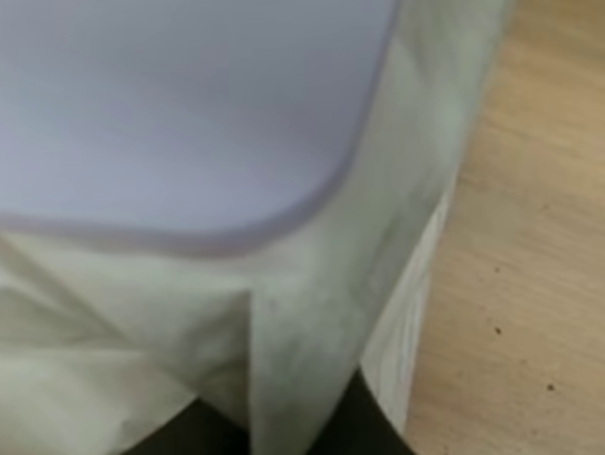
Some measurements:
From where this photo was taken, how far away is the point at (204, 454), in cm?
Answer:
8.6 centimetres
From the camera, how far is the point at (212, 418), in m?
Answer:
0.099 metres
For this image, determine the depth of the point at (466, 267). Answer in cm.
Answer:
16.2 centimetres
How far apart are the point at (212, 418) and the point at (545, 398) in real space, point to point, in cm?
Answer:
8.4 centimetres
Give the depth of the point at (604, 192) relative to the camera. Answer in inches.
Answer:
6.8 inches
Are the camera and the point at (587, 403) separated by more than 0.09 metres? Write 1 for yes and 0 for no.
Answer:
1
